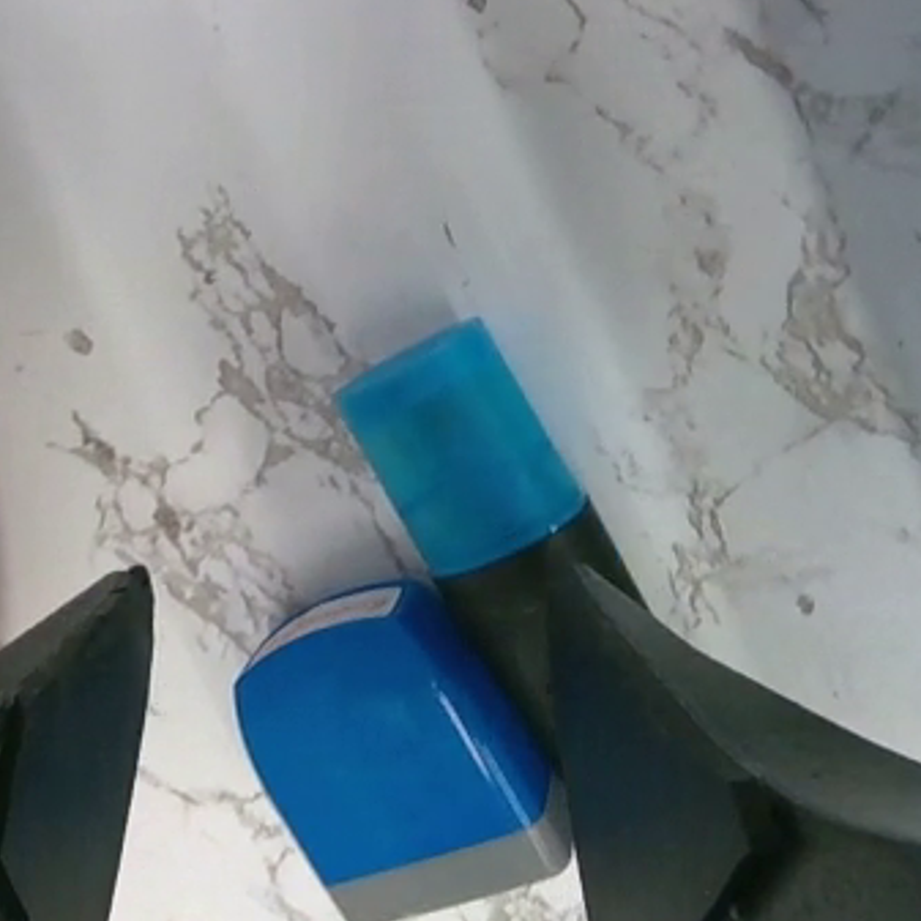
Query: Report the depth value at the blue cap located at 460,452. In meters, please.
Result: 0.156 meters.
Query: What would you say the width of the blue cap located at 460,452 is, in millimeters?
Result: 24 millimeters, roughly.
